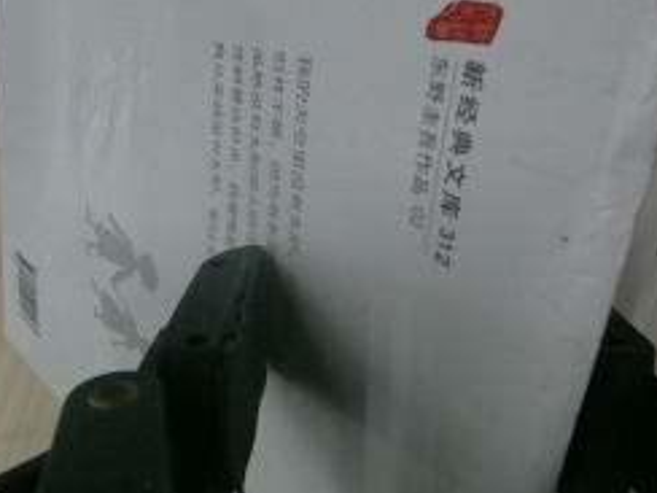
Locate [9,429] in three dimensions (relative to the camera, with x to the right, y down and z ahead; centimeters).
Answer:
(-15.1, 8.6, 27.1)

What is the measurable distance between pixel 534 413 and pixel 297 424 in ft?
0.138

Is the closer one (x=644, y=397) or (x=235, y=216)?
(x=644, y=397)

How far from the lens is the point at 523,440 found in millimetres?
73

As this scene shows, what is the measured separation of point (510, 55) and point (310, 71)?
1.28 inches

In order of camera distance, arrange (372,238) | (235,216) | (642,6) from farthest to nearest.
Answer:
(235,216) → (372,238) → (642,6)

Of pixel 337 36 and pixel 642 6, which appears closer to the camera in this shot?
pixel 642 6

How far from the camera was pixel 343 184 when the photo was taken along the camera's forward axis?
3.49 inches

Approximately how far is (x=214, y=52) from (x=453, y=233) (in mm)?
60

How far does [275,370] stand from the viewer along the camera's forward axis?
0.338ft

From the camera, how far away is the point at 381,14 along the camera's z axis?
0.082 meters

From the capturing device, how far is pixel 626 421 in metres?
0.073

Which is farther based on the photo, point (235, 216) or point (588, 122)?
point (235, 216)

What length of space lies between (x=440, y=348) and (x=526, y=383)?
12 mm

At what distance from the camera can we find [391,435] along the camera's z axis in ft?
0.282

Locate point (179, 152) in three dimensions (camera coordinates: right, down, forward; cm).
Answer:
(-3.2, -2.0, 12.5)

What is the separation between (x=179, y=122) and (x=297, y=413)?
65 millimetres

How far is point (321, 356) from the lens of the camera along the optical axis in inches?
3.71

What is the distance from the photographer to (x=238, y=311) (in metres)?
0.084

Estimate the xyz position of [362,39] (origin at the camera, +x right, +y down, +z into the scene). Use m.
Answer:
(0.005, -0.030, 0.084)

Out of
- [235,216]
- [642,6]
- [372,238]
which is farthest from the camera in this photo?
[235,216]

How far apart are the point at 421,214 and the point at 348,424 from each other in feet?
0.116

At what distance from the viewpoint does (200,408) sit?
0.238 ft
